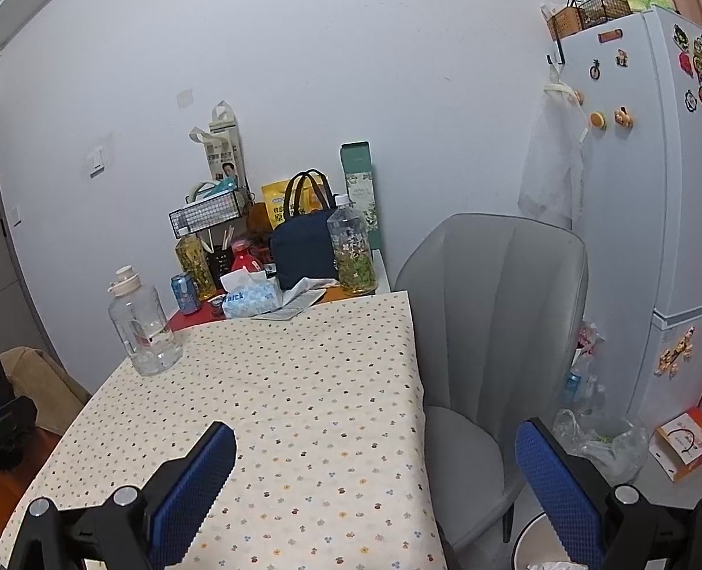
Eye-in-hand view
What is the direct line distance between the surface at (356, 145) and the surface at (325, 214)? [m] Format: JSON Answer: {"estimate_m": 0.320}
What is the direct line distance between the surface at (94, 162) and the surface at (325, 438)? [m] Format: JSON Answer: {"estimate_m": 1.460}
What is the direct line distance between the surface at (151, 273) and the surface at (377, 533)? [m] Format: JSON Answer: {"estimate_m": 1.362}
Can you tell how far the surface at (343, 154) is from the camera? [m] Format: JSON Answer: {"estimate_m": 1.063}
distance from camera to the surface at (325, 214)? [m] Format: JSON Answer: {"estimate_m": 0.877}
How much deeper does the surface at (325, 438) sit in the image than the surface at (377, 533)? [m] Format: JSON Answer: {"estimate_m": 0.142}
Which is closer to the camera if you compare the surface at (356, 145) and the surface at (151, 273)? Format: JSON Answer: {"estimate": "surface at (356, 145)"}
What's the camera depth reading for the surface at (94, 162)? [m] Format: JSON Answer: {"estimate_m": 1.138}
